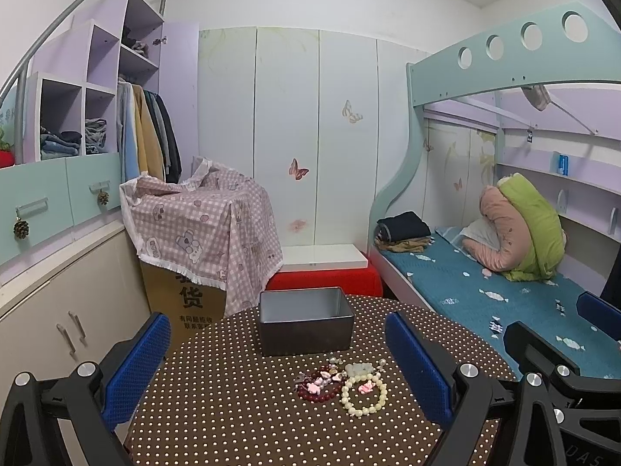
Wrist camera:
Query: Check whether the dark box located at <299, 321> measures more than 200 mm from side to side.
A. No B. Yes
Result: A. No
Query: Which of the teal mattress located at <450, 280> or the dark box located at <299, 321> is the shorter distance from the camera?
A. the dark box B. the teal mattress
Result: A. the dark box
